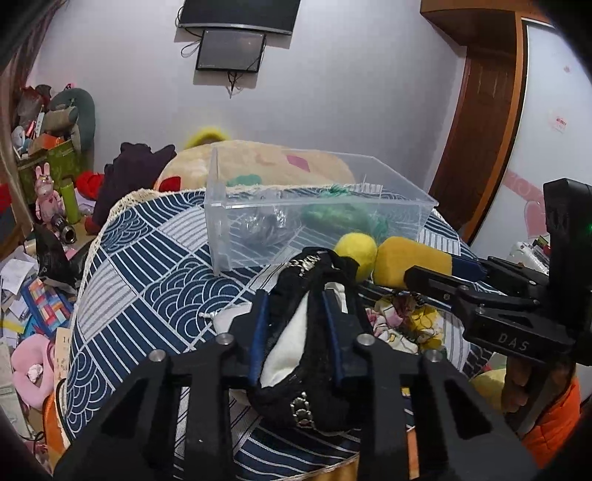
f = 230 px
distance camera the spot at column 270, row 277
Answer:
About 209 mm.
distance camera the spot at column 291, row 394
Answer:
About 76 mm.
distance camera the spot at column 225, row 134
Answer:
About 1367 mm.
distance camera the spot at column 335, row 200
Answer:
About 191 mm.
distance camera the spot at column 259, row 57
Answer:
About 1048 mm.
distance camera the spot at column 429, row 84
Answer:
About 1468 mm.
